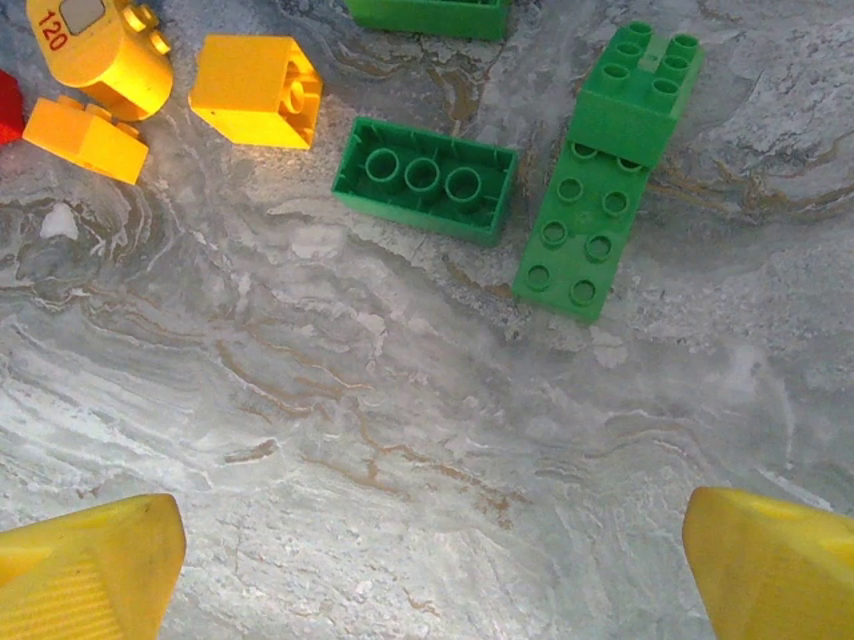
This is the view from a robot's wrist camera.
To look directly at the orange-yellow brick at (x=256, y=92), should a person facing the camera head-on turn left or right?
right

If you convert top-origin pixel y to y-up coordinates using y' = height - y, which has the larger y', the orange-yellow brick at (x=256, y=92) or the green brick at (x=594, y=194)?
the orange-yellow brick

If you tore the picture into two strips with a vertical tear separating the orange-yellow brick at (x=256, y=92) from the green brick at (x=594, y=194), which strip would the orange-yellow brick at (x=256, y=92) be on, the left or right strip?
left

